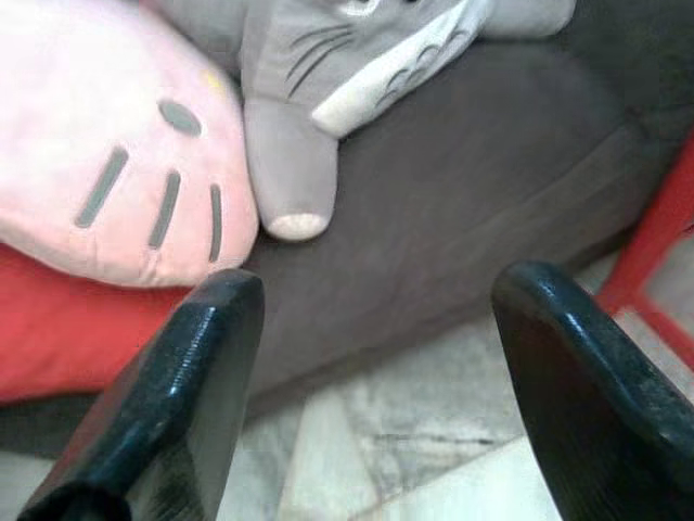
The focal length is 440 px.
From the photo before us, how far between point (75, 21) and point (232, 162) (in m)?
0.189

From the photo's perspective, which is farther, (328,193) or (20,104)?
(328,193)

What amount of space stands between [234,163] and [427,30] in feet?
0.926

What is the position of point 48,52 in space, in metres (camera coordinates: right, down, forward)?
(-0.259, -0.177, 0.371)

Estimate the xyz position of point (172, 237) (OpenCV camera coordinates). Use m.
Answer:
(-0.160, -0.022, 0.389)

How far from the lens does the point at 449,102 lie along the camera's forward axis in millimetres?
561

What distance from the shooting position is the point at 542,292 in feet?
0.285

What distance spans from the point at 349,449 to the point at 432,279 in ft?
1.354

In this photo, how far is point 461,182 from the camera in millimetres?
532

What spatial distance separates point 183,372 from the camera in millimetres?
62

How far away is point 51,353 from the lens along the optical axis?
40.2cm

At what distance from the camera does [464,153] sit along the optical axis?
0.536 m

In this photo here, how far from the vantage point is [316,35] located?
469 mm

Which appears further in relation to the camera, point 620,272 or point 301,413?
point 301,413

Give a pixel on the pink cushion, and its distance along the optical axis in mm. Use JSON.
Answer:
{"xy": [98, 142], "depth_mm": 362}

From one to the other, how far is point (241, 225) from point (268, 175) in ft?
0.216

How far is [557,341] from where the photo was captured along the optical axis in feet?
0.247

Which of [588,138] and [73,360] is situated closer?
[73,360]
